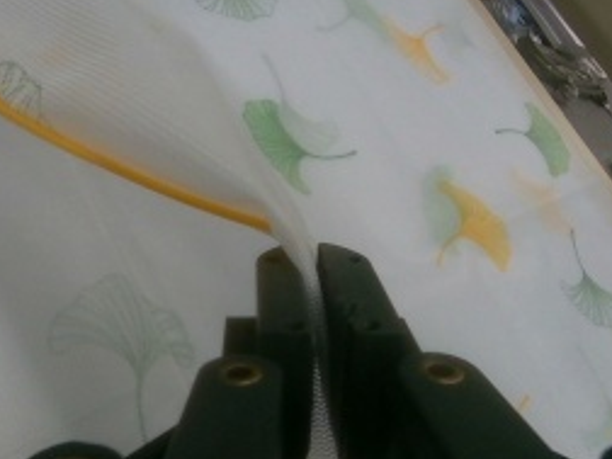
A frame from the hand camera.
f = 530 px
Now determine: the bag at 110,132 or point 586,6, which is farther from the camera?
Point 586,6.
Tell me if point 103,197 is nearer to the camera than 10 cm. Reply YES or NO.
NO.
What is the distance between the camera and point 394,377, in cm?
7.1 cm.
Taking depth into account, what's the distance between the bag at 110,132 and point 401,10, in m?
0.241 m.
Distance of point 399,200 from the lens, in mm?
265 mm.
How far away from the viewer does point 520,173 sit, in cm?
33.2 cm.
